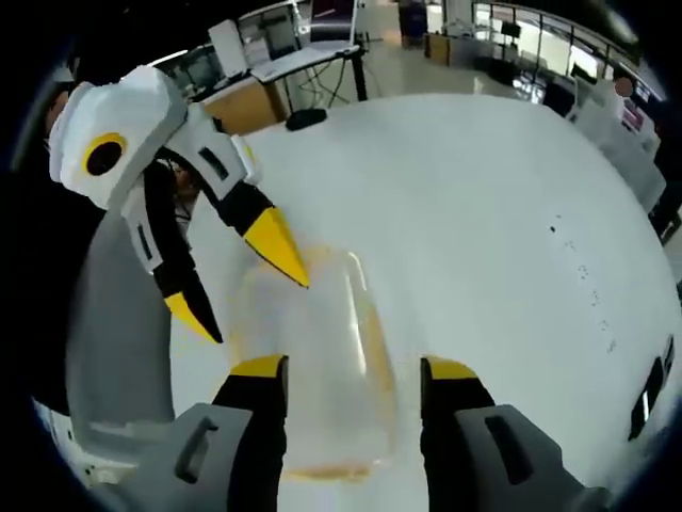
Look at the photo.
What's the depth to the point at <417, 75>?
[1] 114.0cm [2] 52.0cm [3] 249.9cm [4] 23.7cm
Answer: 3
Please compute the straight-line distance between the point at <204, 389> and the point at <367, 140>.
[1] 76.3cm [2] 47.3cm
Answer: 2
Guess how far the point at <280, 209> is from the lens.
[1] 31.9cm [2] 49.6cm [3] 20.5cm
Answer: 1
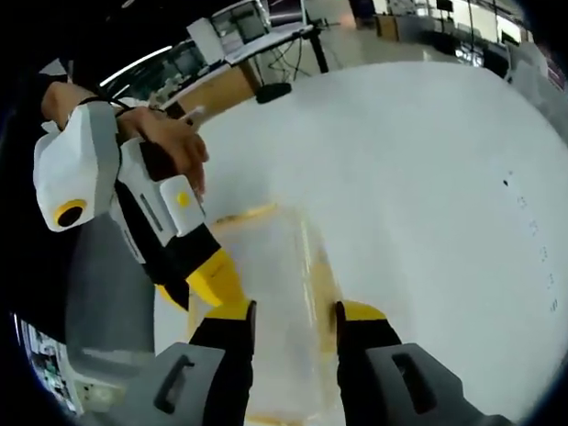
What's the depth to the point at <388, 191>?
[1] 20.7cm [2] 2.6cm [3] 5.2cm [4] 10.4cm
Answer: 1
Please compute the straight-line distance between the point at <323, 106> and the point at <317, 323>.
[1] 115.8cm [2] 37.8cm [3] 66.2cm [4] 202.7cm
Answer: 2
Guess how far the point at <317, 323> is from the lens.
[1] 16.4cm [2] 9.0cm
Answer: 1
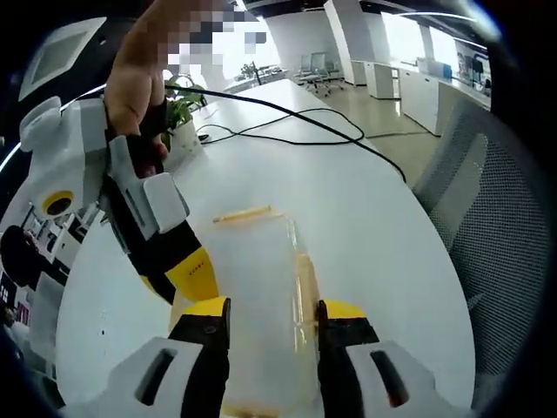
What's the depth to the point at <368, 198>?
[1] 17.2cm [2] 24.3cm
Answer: 2
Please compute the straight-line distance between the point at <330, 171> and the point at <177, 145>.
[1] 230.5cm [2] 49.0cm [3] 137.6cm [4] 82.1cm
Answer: 2
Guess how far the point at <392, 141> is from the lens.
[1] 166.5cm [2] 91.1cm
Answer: 1
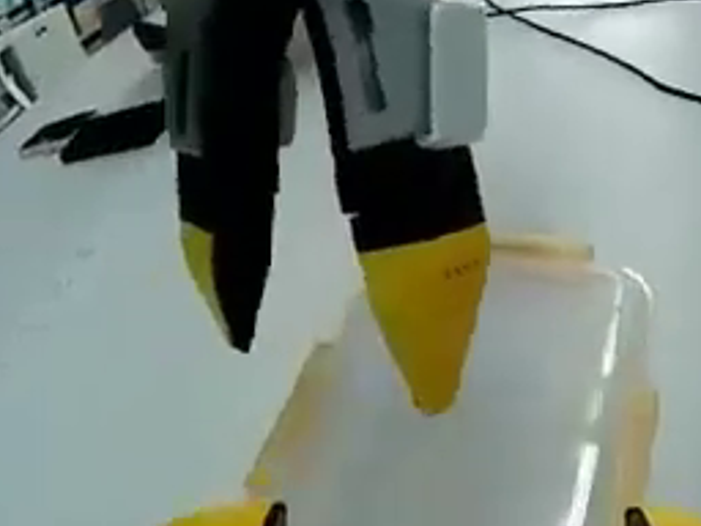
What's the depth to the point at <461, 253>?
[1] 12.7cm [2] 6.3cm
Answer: 1
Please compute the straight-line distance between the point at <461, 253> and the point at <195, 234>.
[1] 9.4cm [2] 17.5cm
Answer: 1
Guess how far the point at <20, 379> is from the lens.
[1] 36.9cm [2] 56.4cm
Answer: 1
